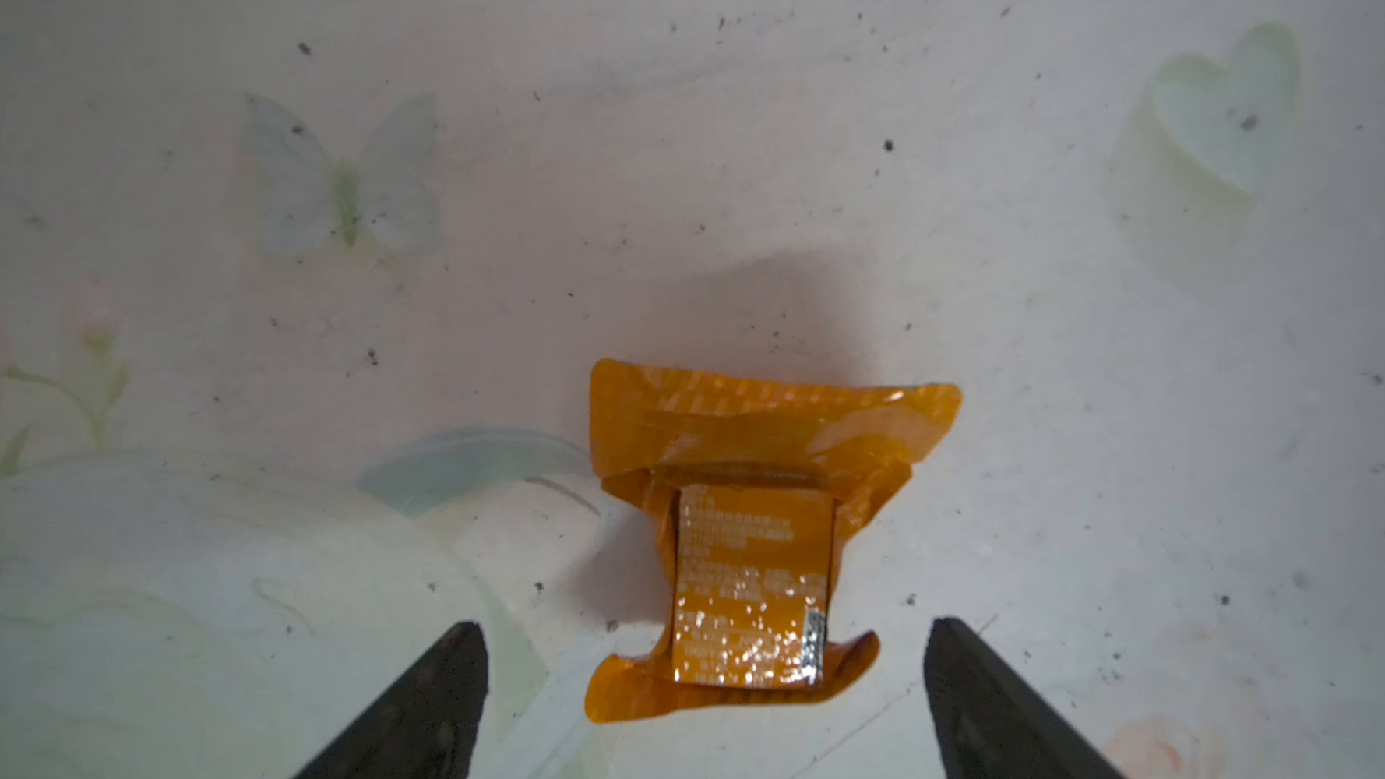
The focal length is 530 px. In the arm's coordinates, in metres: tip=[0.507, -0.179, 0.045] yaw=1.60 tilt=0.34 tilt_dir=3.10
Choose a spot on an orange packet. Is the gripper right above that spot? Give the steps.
Orange packet: pixel (753, 551)
Spot straight below the gripper: (712, 624)
Offset right in the picture ~ 0.008 m
Offset up in the picture ~ 0.014 m
Picture right, in the arm's axes = (cos(yaw), sin(yaw)) = (cos(1.60), sin(1.60)) = (-0.029, 1.000)
Picture up, in the arm's axes = (-sin(yaw), cos(yaw)) = (-1.000, -0.029)
Move = offset right * picture right + offset up * picture up = 0.008 * (-0.029, 1.000) + 0.014 * (-1.000, -0.029) = (-0.014, 0.008) m
Target = tip + move = (0.507, -0.179) + (-0.014, 0.008) = (0.493, -0.171) m
Length of the move = sqrt((-0.014)**2 + 0.008**2) = 0.016 m
Lined up (within 0.02 m)? 0.016 < 0.02, so yes
